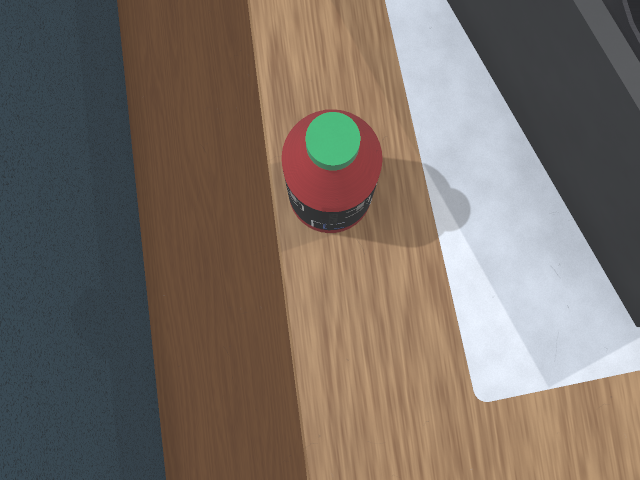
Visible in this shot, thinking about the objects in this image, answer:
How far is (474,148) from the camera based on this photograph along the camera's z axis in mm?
600

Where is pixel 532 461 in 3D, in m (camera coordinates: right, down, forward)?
(0.148, 0.154, 0.570)

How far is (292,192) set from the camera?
1.649 feet

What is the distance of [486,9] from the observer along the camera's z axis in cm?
55.3

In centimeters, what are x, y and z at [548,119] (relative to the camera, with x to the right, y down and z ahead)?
(15.3, -8.1, 54.7)

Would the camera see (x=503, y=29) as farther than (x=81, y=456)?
No

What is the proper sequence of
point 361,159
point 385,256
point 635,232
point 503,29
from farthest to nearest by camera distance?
1. point 385,256
2. point 503,29
3. point 635,232
4. point 361,159

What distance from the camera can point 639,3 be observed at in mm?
608

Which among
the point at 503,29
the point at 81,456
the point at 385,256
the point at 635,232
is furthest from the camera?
the point at 81,456

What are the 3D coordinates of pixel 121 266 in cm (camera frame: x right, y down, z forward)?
(-28.4, 3.8, 117.1)

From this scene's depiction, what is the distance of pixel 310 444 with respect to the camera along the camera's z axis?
0.57m

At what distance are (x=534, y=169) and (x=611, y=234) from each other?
0.08m

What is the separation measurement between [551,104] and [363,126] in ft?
0.44

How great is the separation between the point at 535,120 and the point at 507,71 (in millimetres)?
40

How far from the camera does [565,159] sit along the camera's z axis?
553mm

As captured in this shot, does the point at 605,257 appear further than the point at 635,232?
Yes

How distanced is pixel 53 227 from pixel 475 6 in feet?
1.72

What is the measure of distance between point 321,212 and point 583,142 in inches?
6.70

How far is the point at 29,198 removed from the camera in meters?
0.81

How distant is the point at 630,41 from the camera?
1.701ft

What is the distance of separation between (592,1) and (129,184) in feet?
3.19

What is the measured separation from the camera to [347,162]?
44.8 centimetres

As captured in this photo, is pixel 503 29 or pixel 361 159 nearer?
pixel 361 159
